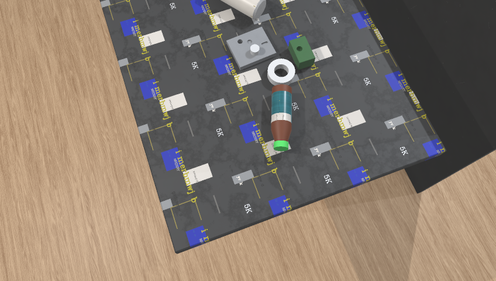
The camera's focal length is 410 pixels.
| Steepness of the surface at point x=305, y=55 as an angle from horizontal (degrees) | 0 |
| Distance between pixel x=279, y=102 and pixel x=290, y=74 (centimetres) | 8.7 |
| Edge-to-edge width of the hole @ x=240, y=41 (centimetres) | 1.2 |
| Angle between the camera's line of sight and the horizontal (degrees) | 70 |
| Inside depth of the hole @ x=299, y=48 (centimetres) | 0.8 |
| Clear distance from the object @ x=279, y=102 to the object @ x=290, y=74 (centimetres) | 1.6 |
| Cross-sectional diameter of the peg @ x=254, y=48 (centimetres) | 2.1 |
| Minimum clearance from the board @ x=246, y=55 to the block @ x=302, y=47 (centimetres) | 3.3 |
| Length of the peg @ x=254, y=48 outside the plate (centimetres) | 1.4 |
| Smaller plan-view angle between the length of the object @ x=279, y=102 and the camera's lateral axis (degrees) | 88 |
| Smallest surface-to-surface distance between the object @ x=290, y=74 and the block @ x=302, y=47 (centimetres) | 1.1 |
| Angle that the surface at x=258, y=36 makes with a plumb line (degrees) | 90 |
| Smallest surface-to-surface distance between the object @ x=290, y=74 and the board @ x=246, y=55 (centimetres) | 1.8 |
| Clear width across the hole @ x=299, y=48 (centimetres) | 1.3 |
